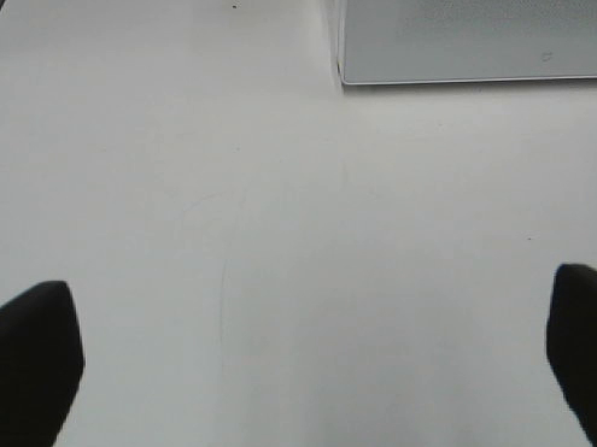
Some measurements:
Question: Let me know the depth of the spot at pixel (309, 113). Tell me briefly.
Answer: It's 21.0 inches away.

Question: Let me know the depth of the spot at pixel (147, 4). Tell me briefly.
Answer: It's 25.3 inches away.

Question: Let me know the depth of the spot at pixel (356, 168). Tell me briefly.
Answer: It's 19.4 inches away.

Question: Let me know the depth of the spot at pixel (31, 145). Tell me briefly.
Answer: It's 20.3 inches away.

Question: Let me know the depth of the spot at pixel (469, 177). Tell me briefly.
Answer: It's 19.0 inches away.

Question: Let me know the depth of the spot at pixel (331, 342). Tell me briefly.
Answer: It's 15.7 inches away.

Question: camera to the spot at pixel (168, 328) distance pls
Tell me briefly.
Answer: Estimated at 16.0 inches.

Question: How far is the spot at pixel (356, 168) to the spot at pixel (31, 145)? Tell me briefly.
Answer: Close to 10.9 inches.

